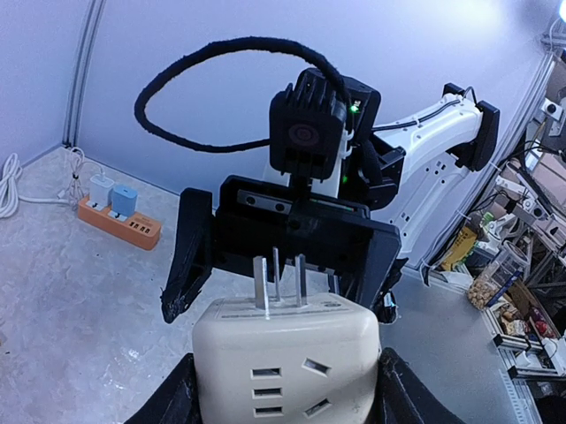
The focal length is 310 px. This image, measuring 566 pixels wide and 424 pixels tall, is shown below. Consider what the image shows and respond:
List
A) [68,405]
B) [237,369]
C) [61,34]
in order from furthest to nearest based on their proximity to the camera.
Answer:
[61,34]
[68,405]
[237,369]

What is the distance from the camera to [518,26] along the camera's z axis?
0.491 metres

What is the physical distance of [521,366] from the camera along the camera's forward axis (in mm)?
589

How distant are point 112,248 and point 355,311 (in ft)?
1.602

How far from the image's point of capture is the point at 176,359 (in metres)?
0.362

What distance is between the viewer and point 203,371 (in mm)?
78

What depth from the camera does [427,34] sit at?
539 mm

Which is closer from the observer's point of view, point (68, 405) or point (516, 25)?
point (68, 405)

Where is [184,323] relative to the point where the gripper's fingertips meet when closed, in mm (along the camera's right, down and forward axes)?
(-144, 109, 321)

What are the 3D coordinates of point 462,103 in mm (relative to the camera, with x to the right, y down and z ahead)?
(240, -147, 357)

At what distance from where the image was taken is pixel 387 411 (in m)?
0.079

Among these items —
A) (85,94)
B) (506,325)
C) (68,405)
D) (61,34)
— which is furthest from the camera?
(506,325)

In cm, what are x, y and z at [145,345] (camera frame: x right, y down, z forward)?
(-18.2, 17.5, 35.9)

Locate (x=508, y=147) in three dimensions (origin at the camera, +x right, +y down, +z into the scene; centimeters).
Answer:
(55.3, -16.2, 62.3)

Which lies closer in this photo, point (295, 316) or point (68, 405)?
point (295, 316)

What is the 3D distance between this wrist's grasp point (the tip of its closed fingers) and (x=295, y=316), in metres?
0.023

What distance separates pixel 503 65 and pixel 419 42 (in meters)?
0.226

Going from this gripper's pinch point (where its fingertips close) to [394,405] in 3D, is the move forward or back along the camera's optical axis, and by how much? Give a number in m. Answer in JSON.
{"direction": "back", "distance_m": 0.021}

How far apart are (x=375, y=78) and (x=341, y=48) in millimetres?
95

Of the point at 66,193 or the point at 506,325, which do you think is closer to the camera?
the point at 66,193

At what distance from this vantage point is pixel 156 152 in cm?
70.4

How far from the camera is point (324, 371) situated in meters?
0.080

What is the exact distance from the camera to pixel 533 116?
574 mm

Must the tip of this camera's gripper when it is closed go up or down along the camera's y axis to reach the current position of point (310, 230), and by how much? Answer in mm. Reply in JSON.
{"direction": "up", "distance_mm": 40}

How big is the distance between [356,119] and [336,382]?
201 millimetres

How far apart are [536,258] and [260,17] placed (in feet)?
12.967

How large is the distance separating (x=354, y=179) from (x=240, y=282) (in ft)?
1.089
